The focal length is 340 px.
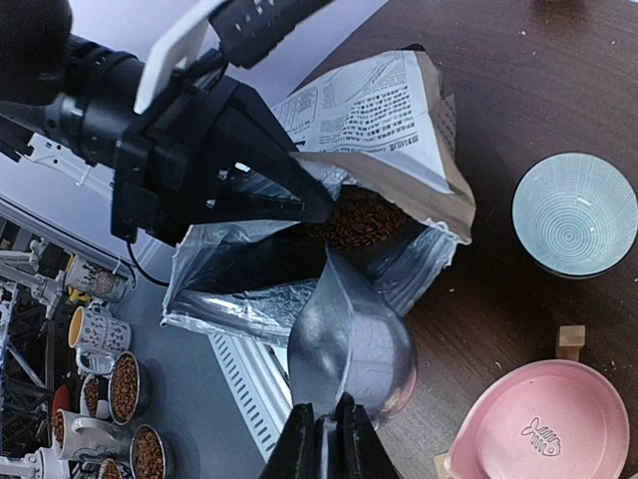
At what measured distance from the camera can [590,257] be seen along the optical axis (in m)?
0.219

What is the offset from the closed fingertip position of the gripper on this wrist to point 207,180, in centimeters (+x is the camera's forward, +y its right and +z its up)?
(5.6, -5.5, 8.1)

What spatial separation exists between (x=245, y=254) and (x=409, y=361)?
152mm

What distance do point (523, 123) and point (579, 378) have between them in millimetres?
283

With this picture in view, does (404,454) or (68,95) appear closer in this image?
(68,95)

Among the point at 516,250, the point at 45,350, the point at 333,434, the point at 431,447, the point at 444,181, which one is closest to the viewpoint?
the point at 333,434

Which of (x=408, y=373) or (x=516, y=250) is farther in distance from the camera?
(x=516, y=250)

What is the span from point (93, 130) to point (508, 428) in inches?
12.82

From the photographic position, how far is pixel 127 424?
0.487m

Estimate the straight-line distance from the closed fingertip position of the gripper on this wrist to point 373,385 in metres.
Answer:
0.017

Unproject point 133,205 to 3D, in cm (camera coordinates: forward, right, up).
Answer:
(12.7, -8.0, 1.4)

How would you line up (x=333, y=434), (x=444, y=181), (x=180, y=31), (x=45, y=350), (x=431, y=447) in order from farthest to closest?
(x=45, y=350) > (x=431, y=447) > (x=444, y=181) > (x=180, y=31) > (x=333, y=434)

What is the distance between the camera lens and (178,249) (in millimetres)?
212

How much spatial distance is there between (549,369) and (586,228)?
0.420 feet

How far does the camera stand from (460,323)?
29.0 cm

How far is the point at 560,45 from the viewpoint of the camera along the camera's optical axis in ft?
1.097

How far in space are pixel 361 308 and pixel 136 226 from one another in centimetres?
10.6

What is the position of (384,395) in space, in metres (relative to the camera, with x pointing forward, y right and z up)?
(0.097, 0.019, -0.049)

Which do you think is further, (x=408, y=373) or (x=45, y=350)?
(x=45, y=350)

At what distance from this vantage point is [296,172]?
0.161 m

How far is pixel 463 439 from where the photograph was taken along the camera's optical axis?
199 millimetres

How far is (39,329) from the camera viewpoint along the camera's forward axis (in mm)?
2797

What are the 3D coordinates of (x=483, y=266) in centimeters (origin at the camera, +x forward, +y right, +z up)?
(29.9, 15.3, -2.8)

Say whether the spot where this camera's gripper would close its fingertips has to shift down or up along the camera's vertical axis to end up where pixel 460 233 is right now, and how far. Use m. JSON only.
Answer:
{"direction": "up", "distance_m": 0.056}

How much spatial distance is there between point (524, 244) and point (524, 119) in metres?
0.190

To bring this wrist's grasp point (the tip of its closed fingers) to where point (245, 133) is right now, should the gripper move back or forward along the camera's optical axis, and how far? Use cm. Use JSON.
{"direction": "forward", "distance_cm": 4.9}

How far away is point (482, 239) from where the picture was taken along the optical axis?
1.017ft
